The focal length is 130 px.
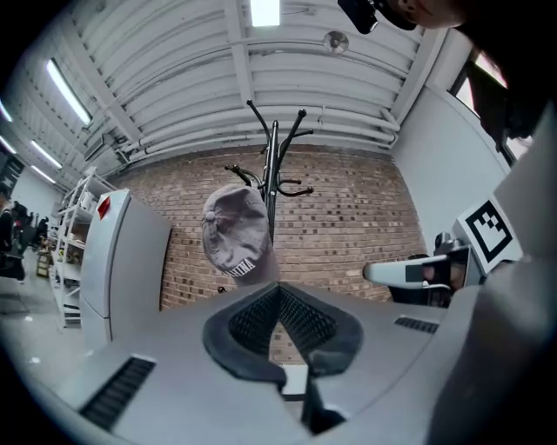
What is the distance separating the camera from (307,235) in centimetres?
107.0

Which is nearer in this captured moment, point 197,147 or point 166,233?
point 166,233

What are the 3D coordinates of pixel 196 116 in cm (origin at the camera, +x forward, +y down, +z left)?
(131.2, -140.7, 111.0)

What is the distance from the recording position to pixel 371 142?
133.5 cm

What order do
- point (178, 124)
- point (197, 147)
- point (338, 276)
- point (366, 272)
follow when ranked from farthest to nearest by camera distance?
1. point (197, 147)
2. point (178, 124)
3. point (338, 276)
4. point (366, 272)

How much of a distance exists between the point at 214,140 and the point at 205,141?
117 millimetres

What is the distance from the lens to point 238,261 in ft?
0.757

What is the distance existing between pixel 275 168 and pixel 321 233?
80.6 cm

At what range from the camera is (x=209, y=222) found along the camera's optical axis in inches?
8.68

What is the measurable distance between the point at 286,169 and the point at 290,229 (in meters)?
0.679

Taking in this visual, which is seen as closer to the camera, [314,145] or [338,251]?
[338,251]

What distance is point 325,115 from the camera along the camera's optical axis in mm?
1117

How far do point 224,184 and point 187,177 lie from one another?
0.549m

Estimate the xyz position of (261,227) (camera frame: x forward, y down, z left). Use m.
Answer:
(0.266, 0.013, 0.035)

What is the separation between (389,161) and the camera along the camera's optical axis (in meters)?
1.431

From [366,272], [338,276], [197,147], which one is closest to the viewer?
[366,272]

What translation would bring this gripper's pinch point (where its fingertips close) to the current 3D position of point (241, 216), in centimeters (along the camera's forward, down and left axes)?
(16.3, -6.2, 8.7)

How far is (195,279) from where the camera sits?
0.937 metres

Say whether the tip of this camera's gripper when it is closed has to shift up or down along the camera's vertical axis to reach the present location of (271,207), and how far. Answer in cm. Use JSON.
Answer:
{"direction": "up", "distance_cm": 9.4}

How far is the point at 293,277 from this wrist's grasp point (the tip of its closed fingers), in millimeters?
925

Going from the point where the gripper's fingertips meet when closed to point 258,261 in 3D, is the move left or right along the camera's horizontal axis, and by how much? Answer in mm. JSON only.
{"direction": "left", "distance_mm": 47}

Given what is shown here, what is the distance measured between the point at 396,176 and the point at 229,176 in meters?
2.071

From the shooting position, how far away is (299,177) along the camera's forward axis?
1303 mm

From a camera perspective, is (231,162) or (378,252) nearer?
(378,252)

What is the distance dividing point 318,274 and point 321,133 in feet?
5.021

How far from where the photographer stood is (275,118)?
1231 millimetres

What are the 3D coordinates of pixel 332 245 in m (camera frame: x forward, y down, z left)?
(1.035, 0.205, -0.450)
